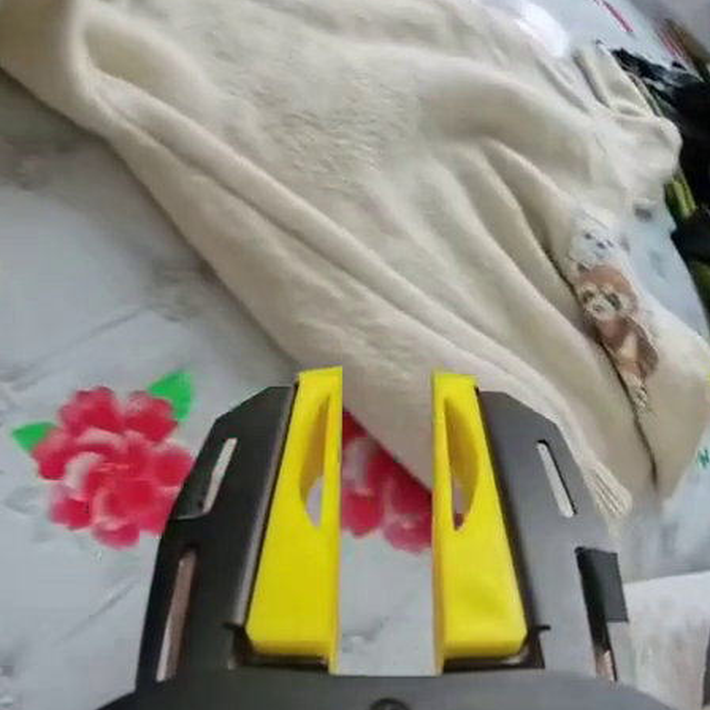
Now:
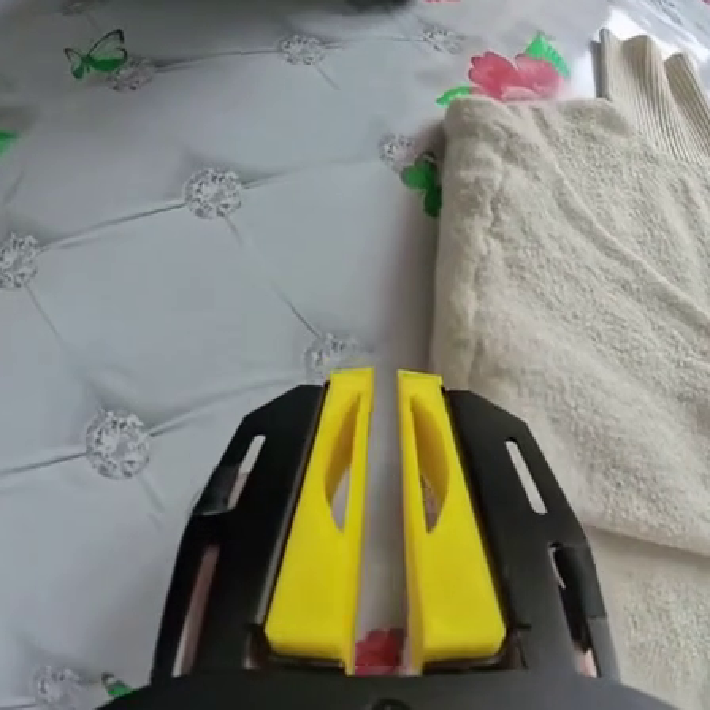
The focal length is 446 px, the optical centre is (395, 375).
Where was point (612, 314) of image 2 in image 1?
[278, 96]
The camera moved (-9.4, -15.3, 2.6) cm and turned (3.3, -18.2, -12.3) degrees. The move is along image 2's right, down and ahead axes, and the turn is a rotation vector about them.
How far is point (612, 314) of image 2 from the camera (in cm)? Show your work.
Match in image 1: (278, 96)
Lens distortion: too large to triangulate
Depth ≈ 28.1 cm
